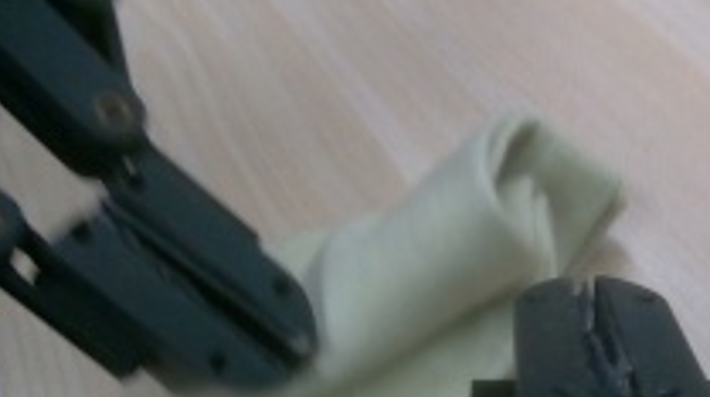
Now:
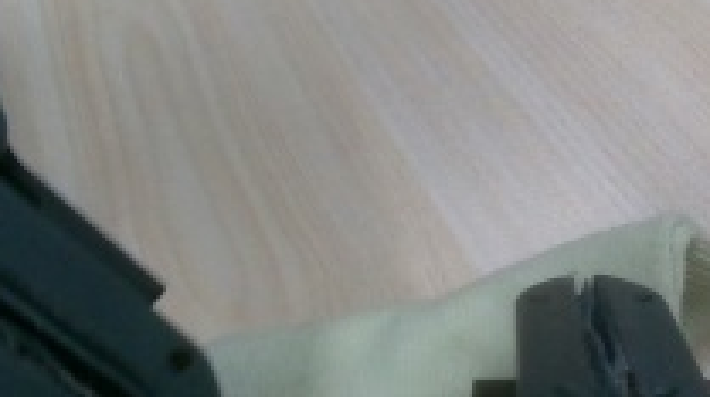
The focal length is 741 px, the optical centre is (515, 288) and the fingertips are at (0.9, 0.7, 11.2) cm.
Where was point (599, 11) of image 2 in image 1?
[537, 18]
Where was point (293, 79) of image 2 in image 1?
[283, 89]
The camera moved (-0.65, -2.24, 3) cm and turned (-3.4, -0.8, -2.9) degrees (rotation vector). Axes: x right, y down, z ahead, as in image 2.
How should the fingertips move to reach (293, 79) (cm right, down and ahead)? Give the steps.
Match in image 1: (283, 89)
Lens distortion: small
Without the rotation = (283, 89) rotated by (3.4, 0.8, 2.9) degrees = (302, 31)
Shift in y = 31 - 79 = -48 px
Pixels from centre = 31 - 288 = -257 px
Depth = (focal length * move down - pixels from centre * move ahead) / shift = (741 * (-2.24) - (-257) * 3) / (-48) = (-1659.84 - (-771)) / (-48) = -888.84 / (-48) = 18.5 cm
Right of the camera = (x - centre x) * depth / focal length = (293 - 515) * 18.5 / 741 = -5.5 cm
Down from the camera = (y - centre y) * depth / focal length = (79 - 288) * 18.5 / 741 = -5.2 cm
From the fingertips = (right, down, depth) - fingertips = (-5.5, -5.2, 18.5) - (0.9, 0.7, 11.2) = (-6.4, -5.9, 7.3) cm
Would the fingertips close on that exact spot? no
